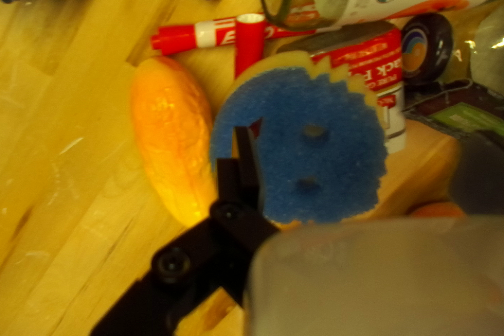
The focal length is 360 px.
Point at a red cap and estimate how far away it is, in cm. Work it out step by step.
Location: (174, 39)
Endpoints: (151, 42), (195, 36)
Size in the image = √((195 − 151)² + (42 − 36)²) = 44 px
Physical size ≈ 2.7 cm
Depth = focal length × physical size / size in the image = 360 × 2.7 / 44 = 22.1 cm
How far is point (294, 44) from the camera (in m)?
0.22
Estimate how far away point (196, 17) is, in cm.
23.3
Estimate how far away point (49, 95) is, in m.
0.25
